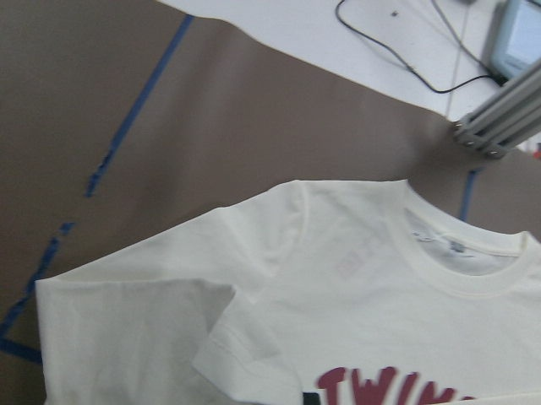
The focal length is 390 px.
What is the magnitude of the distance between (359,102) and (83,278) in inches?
13.85

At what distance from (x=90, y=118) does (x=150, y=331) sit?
0.223 metres

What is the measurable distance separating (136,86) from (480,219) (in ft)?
1.344

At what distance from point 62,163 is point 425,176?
0.386m

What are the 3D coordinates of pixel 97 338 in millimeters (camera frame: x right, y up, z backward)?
(-147, -114, -334)

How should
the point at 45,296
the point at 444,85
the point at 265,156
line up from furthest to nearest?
the point at 444,85
the point at 265,156
the point at 45,296

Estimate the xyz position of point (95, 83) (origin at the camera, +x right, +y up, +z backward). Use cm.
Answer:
(-18.6, 12.9, -41.6)

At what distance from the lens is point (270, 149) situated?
428 millimetres

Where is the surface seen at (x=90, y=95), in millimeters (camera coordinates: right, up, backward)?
(-189, 114, -411)

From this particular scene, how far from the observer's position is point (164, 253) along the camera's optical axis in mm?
371

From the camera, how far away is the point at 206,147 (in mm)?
415

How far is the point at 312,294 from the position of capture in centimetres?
38.4

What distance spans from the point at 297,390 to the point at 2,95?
40.6cm

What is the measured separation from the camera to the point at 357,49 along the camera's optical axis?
22.66 inches

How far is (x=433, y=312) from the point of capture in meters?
0.399

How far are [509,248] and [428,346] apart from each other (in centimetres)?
15.4

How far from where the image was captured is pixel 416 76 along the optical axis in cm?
59.0

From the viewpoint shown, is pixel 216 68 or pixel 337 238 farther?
pixel 216 68

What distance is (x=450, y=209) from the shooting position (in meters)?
0.443

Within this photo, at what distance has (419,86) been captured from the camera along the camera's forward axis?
58.0cm

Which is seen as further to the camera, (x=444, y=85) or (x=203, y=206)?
(x=444, y=85)

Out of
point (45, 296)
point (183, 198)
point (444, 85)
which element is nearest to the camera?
point (45, 296)
